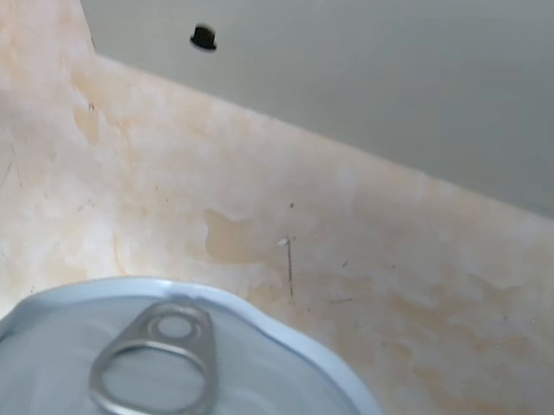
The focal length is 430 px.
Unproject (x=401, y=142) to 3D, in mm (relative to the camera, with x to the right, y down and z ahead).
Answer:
(64, -36, 269)

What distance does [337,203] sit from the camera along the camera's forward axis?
287 mm

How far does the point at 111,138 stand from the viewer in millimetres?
259

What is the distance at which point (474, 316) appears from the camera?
0.297 meters

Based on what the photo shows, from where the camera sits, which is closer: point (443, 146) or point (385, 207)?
point (443, 146)

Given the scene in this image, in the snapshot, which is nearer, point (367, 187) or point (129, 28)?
point (129, 28)

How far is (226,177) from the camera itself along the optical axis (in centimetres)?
27.4

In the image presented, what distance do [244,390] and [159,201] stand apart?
0.638 ft

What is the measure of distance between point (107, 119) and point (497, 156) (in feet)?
0.691

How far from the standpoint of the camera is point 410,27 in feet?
0.567

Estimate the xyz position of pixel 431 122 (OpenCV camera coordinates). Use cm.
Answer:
(6.9, -4.0, 23.7)

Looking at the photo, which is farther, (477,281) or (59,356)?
(477,281)

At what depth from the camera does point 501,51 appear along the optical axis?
0.577 ft

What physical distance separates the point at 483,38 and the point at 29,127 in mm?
237

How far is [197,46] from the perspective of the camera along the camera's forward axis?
0.219 m

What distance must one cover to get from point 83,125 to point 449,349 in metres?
0.241

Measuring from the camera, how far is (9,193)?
239mm

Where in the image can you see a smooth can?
(135, 410)
